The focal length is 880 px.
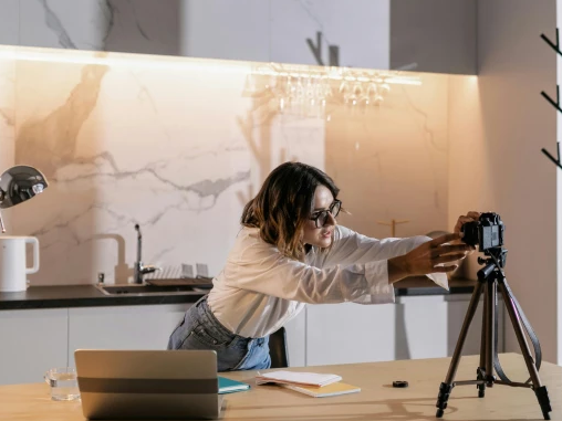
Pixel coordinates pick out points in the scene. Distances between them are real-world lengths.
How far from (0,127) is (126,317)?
3.50ft

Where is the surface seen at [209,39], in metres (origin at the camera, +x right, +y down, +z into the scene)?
(-0.31, -0.74, 3.75)

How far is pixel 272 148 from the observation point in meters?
4.22

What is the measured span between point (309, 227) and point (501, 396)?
71 cm

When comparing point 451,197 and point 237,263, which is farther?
point 451,197

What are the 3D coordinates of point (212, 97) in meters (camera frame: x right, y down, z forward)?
(-0.32, -0.53, 4.12)

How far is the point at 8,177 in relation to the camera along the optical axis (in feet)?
6.44

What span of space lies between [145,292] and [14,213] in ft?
2.31

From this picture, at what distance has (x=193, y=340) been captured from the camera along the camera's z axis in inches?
105

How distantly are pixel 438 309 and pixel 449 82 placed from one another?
128 centimetres

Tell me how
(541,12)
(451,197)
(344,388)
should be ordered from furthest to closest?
(451,197) → (541,12) → (344,388)

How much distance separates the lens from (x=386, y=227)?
4.42 metres

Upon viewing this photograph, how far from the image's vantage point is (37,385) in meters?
2.31

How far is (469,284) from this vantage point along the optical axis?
4.00 meters

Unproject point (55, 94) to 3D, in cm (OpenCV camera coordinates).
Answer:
(-100, -52, 390)

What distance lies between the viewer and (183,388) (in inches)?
75.2

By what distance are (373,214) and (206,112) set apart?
99 cm

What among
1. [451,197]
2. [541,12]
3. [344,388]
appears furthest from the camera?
[451,197]

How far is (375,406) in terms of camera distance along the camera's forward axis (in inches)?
81.9

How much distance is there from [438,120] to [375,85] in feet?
1.37

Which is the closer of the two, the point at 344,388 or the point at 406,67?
the point at 344,388

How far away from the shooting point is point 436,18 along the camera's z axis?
4.17 m

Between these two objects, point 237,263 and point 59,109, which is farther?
point 59,109
